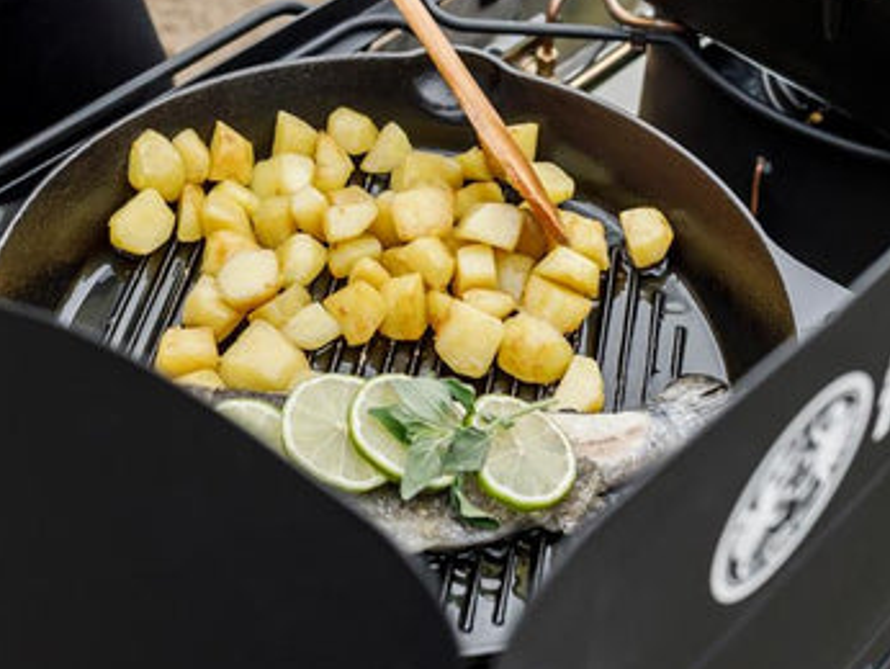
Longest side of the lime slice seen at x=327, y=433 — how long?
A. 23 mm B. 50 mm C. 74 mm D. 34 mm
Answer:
B
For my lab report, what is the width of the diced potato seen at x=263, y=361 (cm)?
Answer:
3.0 cm
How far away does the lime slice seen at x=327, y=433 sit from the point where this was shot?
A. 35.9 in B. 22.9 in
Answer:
A
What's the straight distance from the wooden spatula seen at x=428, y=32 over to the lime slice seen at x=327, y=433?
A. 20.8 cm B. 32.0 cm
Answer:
A
